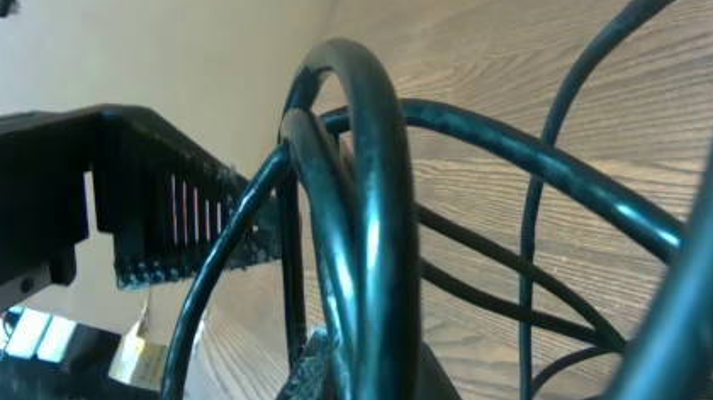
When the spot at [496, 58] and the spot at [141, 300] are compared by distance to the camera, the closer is the spot at [496, 58].
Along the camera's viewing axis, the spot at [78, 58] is 88.9 centimetres out.
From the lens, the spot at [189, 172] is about 18.6 centimetres away.
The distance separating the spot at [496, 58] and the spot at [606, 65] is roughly 15.2 centimetres.
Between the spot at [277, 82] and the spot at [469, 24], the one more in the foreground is the spot at [469, 24].
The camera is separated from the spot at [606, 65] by 45.9 centimetres.
